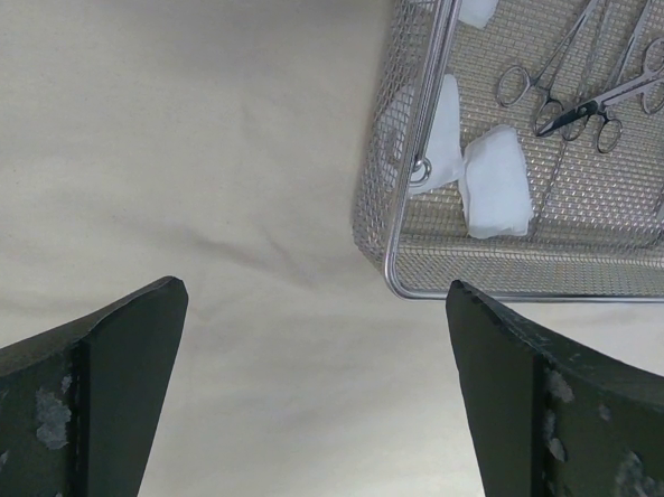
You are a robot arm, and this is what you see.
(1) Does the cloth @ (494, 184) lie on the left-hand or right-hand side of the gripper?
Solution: right
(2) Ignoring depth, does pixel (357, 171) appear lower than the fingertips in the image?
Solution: no
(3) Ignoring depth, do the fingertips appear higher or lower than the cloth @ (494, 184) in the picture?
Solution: lower
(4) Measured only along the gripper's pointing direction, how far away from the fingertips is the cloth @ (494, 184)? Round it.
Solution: 16cm
